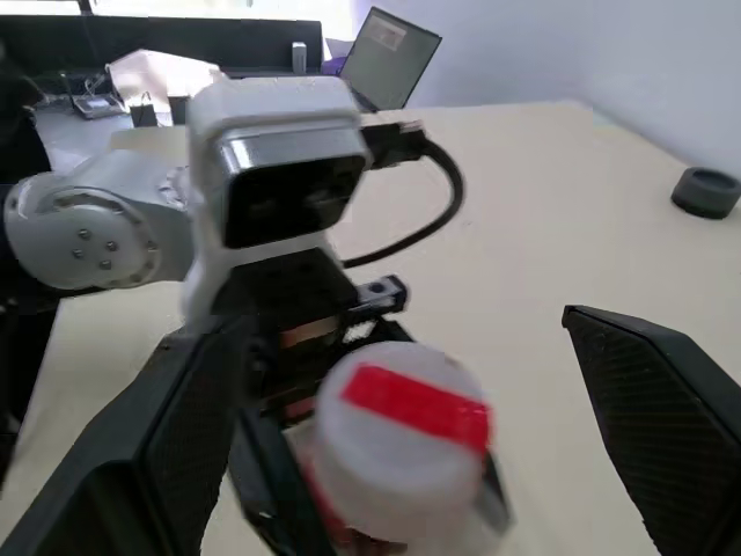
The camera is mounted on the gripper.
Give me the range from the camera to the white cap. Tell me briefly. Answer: Estimated at 3.6 inches.
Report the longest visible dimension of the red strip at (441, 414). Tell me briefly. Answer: Probably 1.3 inches.
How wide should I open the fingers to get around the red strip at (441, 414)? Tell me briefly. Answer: I'd estimate 0.4 inches.
